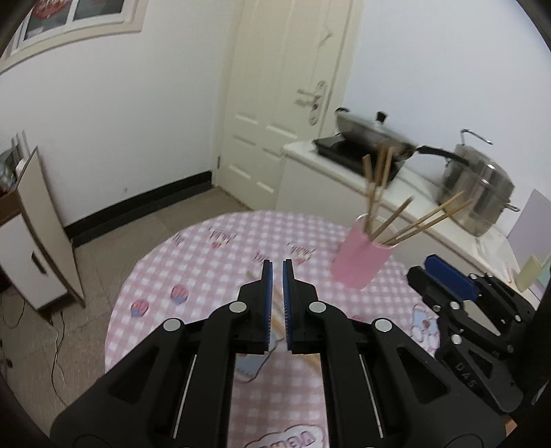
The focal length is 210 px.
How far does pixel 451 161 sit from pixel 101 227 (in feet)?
6.448

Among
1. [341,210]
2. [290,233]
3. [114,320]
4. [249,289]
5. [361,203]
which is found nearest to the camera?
[249,289]

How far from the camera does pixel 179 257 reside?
326mm

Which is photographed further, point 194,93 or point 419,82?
point 194,93

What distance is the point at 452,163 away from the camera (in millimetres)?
509

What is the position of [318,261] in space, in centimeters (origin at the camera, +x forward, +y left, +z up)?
(38.3, -7.5, -9.0)

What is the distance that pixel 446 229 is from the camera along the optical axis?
0.458 m

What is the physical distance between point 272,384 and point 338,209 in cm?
50.8

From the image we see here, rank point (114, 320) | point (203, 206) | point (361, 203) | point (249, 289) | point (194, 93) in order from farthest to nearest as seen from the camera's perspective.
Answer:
point (203, 206)
point (194, 93)
point (361, 203)
point (114, 320)
point (249, 289)

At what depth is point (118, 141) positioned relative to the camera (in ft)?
3.426

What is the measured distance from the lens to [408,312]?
30.5 centimetres

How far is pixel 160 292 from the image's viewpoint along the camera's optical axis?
10.43 inches

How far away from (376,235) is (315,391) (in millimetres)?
229

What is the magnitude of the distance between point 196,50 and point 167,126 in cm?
59.5

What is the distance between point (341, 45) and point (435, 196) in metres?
0.833

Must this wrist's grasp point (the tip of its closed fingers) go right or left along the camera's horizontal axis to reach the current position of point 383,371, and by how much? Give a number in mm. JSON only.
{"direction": "right", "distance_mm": 32}

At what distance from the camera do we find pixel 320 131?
3.497 ft

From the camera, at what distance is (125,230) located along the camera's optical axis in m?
1.212

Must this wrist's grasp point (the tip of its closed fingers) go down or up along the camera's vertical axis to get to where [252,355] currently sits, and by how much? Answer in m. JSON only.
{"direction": "down", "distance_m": 0.146}

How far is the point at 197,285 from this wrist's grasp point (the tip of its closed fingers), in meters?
0.216

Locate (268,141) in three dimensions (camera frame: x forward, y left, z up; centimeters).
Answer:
(132.9, 5.9, 46.0)

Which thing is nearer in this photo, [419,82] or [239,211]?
[419,82]

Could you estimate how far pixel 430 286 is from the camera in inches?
4.55

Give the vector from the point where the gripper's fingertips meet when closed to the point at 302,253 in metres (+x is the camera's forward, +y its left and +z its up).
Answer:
(0.263, -0.048, -0.042)

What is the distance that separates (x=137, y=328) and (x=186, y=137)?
5.048ft

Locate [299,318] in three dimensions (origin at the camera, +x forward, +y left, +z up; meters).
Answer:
(0.074, -0.009, -0.041)
